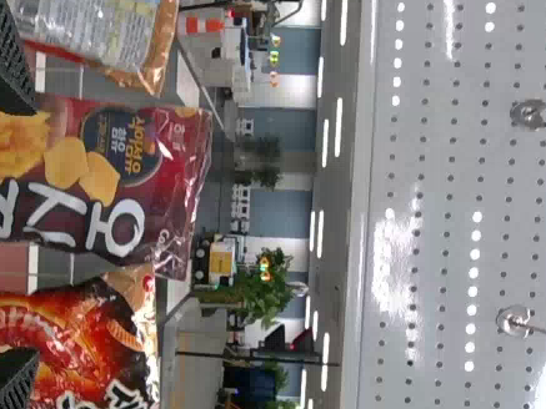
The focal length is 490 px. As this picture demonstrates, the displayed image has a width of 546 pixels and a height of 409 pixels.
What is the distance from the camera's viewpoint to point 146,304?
0.407 metres

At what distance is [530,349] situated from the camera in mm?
429

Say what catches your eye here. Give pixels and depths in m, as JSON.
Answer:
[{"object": "perforated panel", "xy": [462, 182], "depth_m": 0.433}]

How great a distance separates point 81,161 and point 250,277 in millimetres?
7291

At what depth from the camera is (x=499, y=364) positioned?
0.430 metres

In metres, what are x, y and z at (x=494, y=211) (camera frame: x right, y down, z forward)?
(0.186, 0.006, 0.432)

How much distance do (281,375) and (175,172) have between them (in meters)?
7.753

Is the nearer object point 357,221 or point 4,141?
point 4,141

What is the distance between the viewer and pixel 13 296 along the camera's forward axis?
0.355 meters

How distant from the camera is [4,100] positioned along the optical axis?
14.9cm

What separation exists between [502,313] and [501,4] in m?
0.262

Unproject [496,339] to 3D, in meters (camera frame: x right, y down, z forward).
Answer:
(0.189, 0.116, 0.428)

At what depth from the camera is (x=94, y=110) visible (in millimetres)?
389

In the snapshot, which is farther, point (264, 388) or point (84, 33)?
point (264, 388)

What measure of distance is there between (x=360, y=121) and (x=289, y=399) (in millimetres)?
7902

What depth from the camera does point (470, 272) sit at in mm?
430

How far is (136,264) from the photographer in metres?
0.410

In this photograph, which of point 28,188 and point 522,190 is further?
point 522,190
